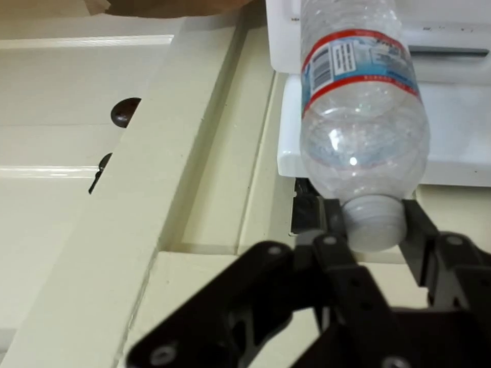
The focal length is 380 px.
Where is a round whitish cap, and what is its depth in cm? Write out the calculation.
Pixel: (373, 212)
Opposite edges: (369, 195), (380, 250)
Span in pixels = sqrt((380 - 369)^2 + (250 - 195)^2) = 56 px
Actual span ≈ 2.4 cm
Distance from the camera = focal length * actual span / span in pixels = 380 * 2.4 / 56 = 16.3 cm
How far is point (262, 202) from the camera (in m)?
0.37
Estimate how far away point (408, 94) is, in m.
0.17
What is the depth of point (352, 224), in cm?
15.8
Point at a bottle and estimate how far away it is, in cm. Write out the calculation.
Pixel: (364, 133)
Opposite edges: (302, 125), (428, 125)
Span in pixels = 428 - 302 = 126 px
Actual span ≈ 5.9 cm
Distance from the camera = focal length * actual span / span in pixels = 380 * 5.9 / 126 = 17.8 cm
